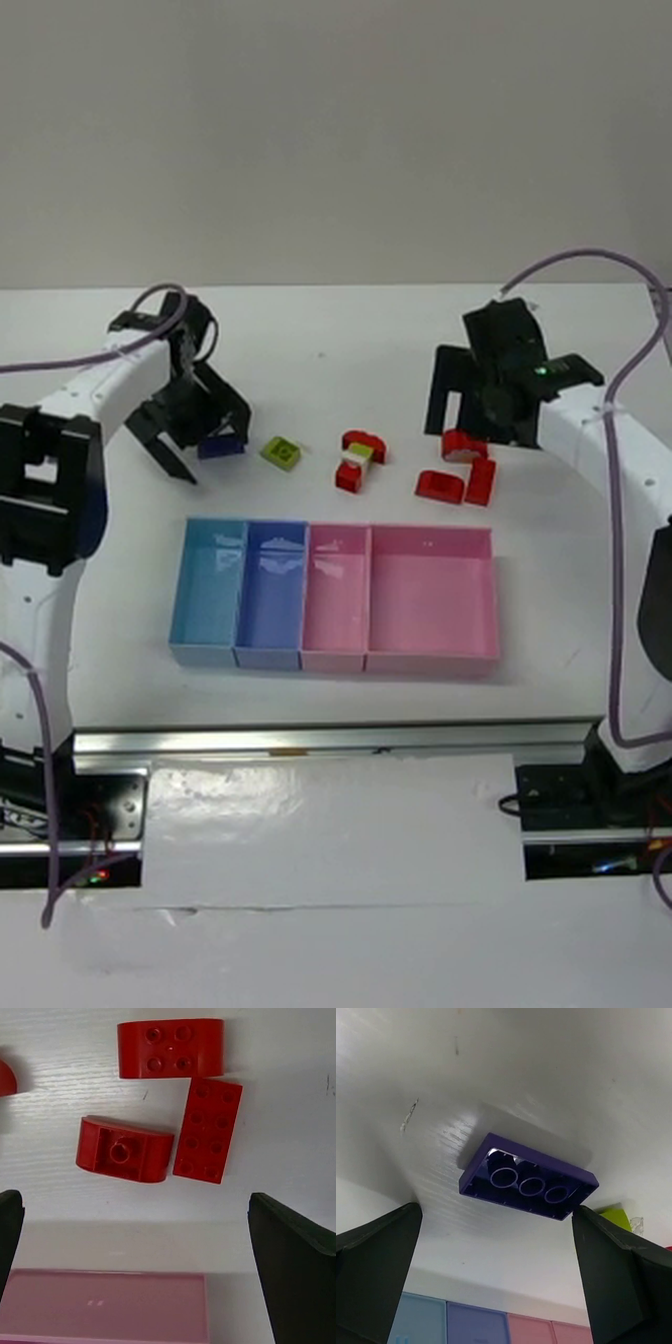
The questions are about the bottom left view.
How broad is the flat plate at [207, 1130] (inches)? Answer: 1.2 inches
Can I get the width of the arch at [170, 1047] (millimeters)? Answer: 31 millimeters
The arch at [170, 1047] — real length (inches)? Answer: 2.3 inches
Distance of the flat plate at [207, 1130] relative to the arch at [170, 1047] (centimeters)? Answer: 5.6 centimeters
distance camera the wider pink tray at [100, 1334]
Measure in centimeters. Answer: 22.5 centimeters
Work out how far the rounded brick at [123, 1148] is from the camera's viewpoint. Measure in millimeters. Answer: 258 millimeters
